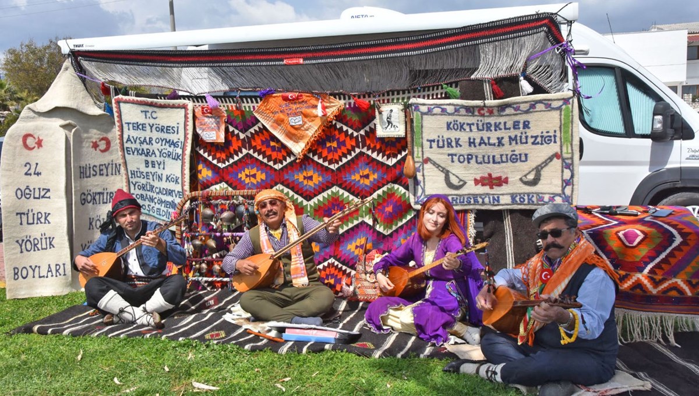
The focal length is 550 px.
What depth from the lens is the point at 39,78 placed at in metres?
23.1

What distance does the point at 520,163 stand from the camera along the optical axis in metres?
4.44

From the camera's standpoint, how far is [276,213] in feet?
14.6

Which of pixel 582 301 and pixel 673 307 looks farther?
pixel 673 307

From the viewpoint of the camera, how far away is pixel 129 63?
202 inches

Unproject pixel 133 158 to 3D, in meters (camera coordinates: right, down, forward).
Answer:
(-2.13, -0.39, 5.46)

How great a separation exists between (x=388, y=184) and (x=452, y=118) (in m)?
0.77

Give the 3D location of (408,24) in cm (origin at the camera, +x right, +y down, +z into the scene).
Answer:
(58, -171, 546)

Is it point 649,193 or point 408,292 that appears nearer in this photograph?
point 408,292

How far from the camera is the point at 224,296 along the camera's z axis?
5.04 meters

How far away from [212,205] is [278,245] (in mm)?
1091

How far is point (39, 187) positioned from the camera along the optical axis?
5.47m

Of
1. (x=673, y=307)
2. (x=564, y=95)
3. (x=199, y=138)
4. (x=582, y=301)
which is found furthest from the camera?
(x=199, y=138)

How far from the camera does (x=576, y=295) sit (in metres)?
2.80

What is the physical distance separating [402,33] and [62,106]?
3.46 meters

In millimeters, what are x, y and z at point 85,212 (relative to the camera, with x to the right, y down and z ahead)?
(-2674, 150, 5605)

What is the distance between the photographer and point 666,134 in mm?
5395

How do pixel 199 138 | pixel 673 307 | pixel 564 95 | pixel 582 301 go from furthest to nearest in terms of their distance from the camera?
pixel 199 138, pixel 564 95, pixel 673 307, pixel 582 301

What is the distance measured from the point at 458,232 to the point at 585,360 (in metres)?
1.34

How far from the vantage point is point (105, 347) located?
3.86 m

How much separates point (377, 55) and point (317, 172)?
3.76 ft

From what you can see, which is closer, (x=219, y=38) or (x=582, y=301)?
(x=582, y=301)

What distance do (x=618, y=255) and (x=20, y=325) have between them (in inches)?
179
